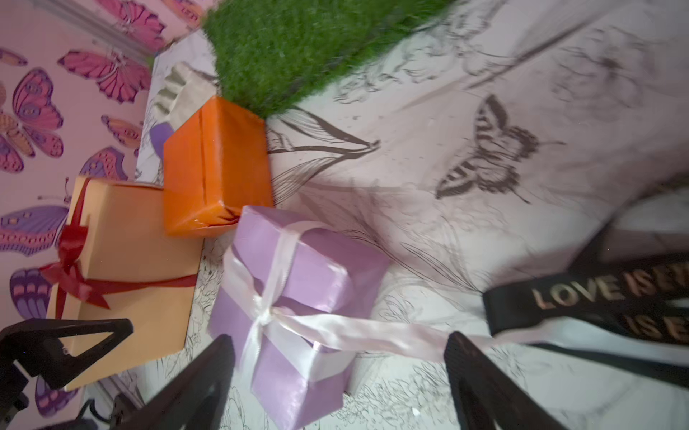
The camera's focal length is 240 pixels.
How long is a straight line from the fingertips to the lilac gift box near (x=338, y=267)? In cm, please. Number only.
7.8
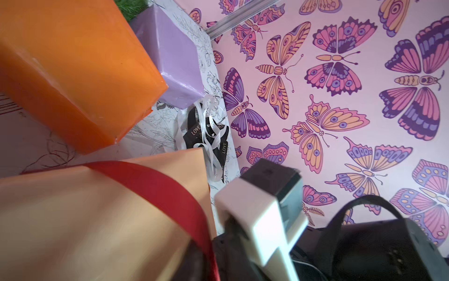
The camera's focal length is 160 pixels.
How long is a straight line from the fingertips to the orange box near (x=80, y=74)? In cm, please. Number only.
18.0
